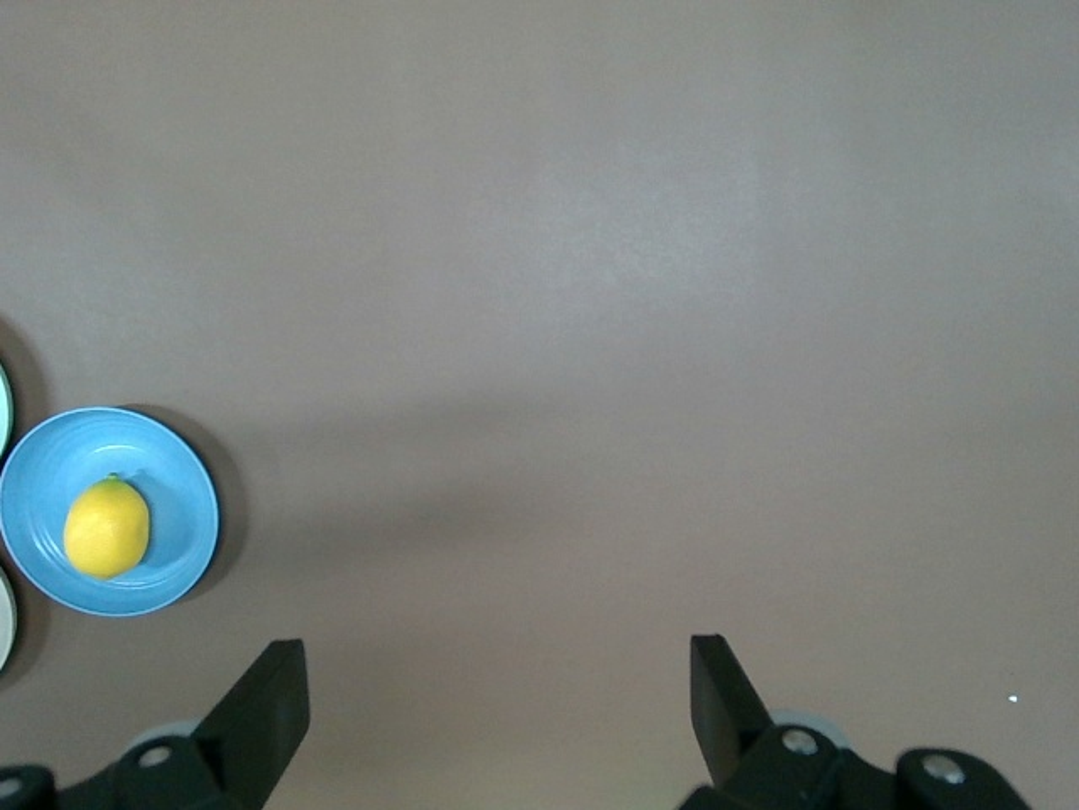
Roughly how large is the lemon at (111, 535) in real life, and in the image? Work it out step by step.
Real size ~ 7.6 cm
Edge pixels: (75, 499), (139, 562)
Size in pixels = sqrt((139 - 75)**2 + (562 - 499)**2) = 90 px
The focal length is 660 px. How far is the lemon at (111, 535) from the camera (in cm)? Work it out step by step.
Depth = focal length * real size / size in pixels = 660 * 7.6 / 90 = 55.7 cm
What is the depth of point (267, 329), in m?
0.59
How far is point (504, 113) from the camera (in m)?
0.57
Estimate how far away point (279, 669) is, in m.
0.13
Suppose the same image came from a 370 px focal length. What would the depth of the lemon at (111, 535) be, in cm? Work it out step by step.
Depth = focal length * real size / size in pixels = 370 * 7.6 / 90 = 31.2 cm
